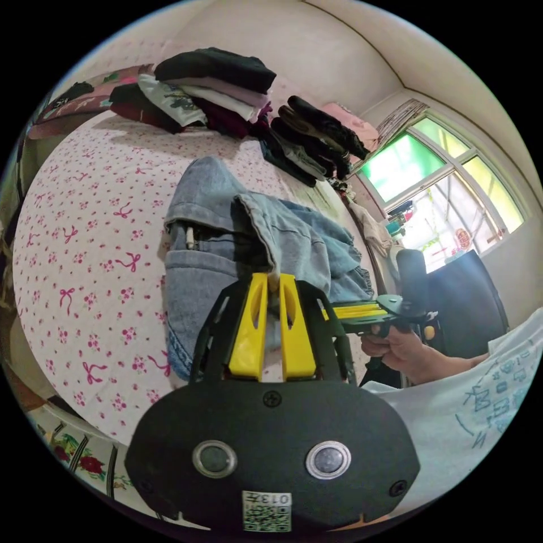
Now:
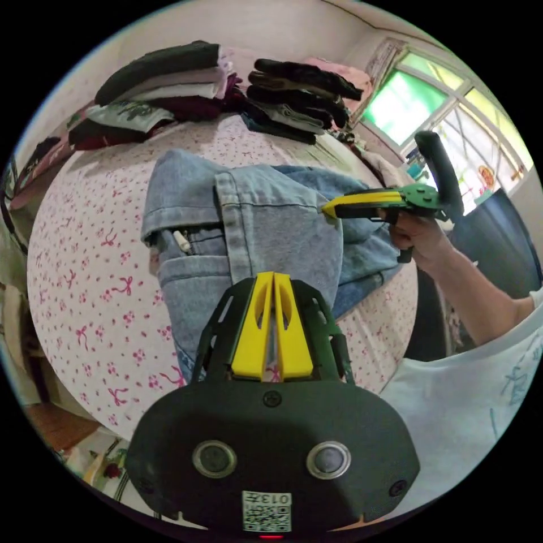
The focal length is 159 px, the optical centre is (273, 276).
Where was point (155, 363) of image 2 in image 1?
[145, 345]
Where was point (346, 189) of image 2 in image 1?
[332, 233]
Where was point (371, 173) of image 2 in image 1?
[354, 223]
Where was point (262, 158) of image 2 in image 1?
[270, 189]
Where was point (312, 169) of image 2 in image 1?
[310, 210]
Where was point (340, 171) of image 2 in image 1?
[329, 217]
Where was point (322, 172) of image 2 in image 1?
[317, 214]
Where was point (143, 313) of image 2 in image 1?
[144, 292]
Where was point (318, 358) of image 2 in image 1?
on the gripper
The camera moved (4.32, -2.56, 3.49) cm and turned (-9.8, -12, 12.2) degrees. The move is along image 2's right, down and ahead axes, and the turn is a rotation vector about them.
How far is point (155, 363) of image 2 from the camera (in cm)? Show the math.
Same point in image 1: (145, 345)
Lens distortion: too large to triangulate
Depth ≈ 14.0 cm
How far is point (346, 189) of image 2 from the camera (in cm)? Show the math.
Same point in image 1: (332, 233)
Lens distortion: too large to triangulate
Depth ≈ 35.3 cm
